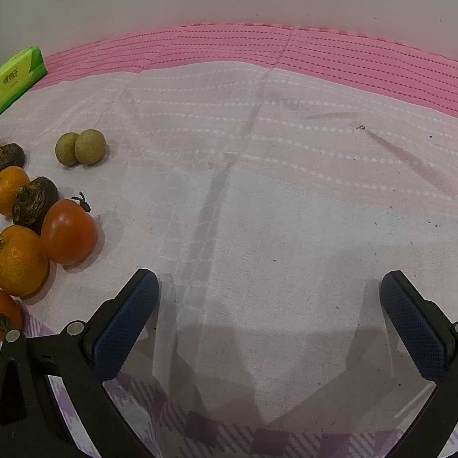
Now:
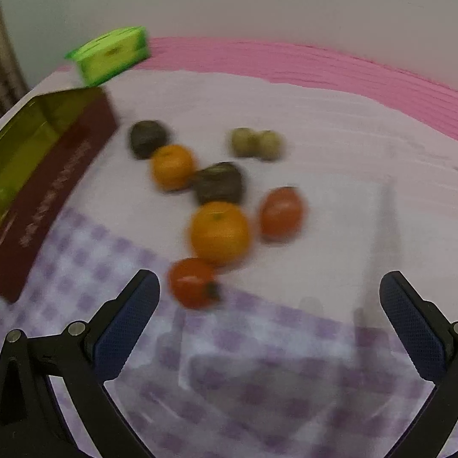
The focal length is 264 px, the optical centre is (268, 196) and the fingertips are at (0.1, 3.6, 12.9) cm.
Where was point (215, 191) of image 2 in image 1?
[22, 213]
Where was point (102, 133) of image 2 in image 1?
out of view
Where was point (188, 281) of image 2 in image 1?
out of view
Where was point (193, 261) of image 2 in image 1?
out of view
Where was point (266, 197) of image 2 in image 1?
[46, 215]
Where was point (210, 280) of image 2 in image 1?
out of view
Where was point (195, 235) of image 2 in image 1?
out of view
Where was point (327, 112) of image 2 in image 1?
[182, 90]
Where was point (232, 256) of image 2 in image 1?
[17, 284]
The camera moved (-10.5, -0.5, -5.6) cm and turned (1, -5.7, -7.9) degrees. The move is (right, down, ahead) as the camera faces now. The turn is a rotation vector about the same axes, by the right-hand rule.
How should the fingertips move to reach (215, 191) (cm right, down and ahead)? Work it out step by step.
Match in image 1: (22, 213)
Lens distortion: too large to triangulate
Estimated depth ≈ 17.8 cm
Right of the camera = (x − centre x) × depth ÷ focal length = (215 − 268) × 17.8 ÷ 264 = -3.6 cm
Down from the camera = (y − centre y) × depth ÷ focal length = (191 − 196) × 17.8 ÷ 264 = -0.3 cm
From the fingertips = (right, down, depth) − fingertips = (-3.6, -0.3, 17.8) − (0.1, 3.6, 12.9) = (-3.7, -3.9, 4.9) cm
Between the fingers? no
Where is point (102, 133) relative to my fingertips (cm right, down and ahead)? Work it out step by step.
Match in image 1: out of view, so can't triangulate
Estimated depth ≈ 23.4 cm
Right of the camera ≈ -17.7 cm
Down from the camera ≈ -6.7 cm
From the fingertips = (right, down, depth) − fingertips = (-17.7, -6.7, 23.4) − (0.1, 3.6, 12.9) = (-17.8, -10.3, 10.5) cm
Between the fingers? no
